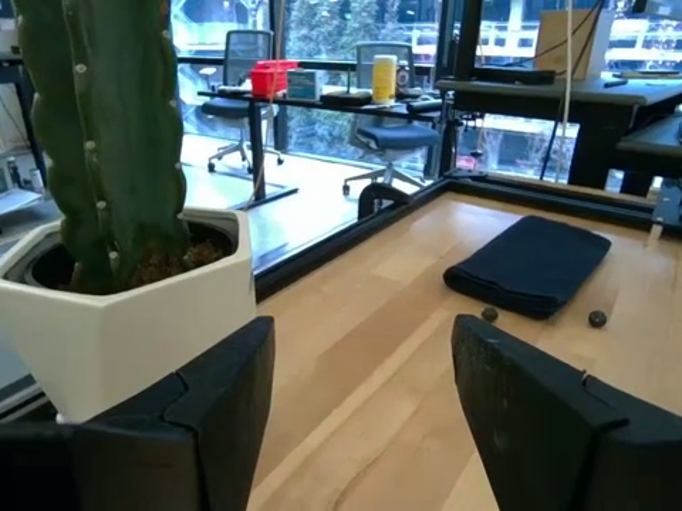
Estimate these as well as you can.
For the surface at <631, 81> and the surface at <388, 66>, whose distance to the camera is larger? surface at <388, 66>
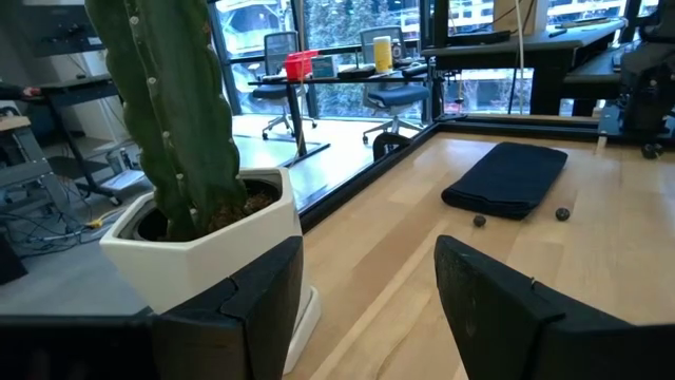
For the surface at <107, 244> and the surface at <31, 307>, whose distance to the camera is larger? surface at <31, 307>
